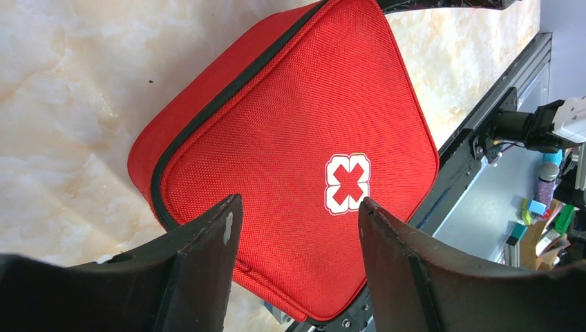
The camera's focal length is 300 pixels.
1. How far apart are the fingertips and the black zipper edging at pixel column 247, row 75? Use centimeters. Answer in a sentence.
From the fingertips, the distance to the black zipper edging at pixel column 247, row 75 comes to 9.1 cm.
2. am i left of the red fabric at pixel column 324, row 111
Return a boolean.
true
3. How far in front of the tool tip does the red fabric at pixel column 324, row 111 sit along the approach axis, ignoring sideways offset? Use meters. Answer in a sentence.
The approach depth from the fingertips to the red fabric at pixel column 324, row 111 is about 0.095 m.
